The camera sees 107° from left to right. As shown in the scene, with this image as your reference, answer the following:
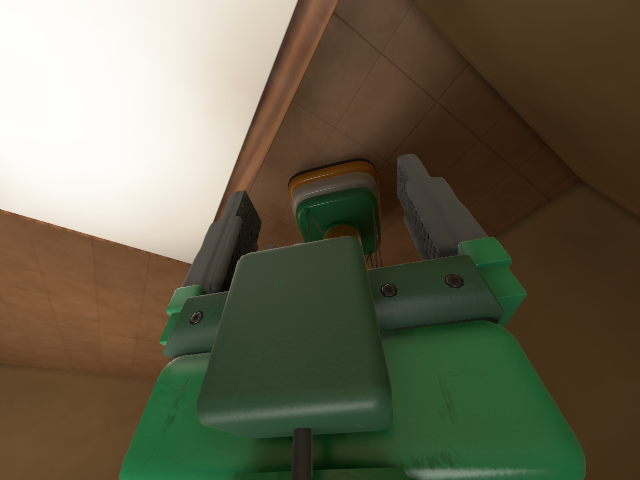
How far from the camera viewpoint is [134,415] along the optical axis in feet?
10.420

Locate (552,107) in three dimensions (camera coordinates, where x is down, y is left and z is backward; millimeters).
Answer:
(-398, -699, -715)

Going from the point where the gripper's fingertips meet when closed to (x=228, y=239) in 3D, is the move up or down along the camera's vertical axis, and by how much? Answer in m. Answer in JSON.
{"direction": "down", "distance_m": 0.031}

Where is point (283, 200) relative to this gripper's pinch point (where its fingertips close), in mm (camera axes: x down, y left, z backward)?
(-196, 212, -1213)

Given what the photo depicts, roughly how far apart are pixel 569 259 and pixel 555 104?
1025mm

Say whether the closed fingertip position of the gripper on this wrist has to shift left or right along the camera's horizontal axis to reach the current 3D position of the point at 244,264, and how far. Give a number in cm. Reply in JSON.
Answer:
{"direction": "left", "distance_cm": 2.0}

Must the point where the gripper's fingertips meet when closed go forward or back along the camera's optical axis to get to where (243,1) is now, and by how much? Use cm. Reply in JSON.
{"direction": "forward", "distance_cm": 10.7}

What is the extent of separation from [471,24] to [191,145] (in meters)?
0.770

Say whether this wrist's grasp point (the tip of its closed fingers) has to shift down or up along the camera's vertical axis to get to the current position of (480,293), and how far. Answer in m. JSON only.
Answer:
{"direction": "down", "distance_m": 0.045}

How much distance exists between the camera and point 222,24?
0.900ft

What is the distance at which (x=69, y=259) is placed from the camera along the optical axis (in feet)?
5.387

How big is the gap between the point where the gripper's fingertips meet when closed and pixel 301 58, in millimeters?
260

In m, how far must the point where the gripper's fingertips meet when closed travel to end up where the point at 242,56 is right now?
0.261

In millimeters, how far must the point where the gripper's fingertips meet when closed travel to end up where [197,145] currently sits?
312

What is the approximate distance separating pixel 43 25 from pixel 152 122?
0.413 ft

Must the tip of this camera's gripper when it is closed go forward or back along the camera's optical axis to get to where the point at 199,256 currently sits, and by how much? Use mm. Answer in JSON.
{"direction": "back", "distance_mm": 42}

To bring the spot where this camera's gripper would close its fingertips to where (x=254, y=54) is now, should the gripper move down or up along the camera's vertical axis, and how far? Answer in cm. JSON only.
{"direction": "up", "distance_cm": 19.9}

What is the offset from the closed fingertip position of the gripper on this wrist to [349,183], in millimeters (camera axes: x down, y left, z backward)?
(-219, -129, -896)

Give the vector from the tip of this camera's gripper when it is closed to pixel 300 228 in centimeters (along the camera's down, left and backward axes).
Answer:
(-2.3, 9.4, -97.3)

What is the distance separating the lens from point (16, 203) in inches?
16.97
